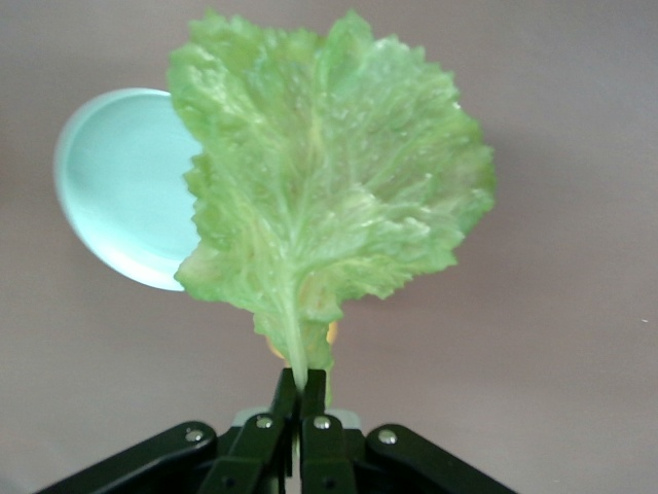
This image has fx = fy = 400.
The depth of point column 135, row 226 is 41.3 cm.
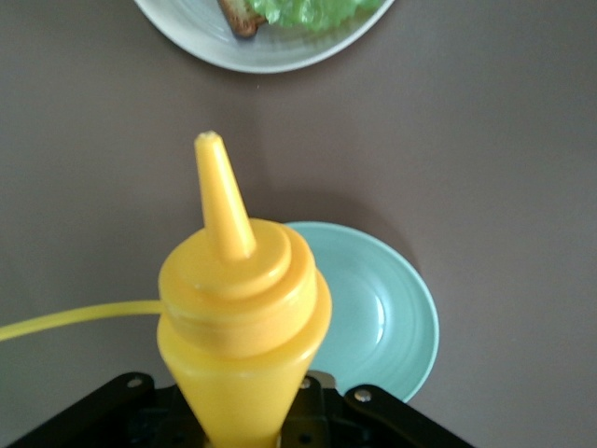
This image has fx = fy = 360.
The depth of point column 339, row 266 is 28.9 cm.
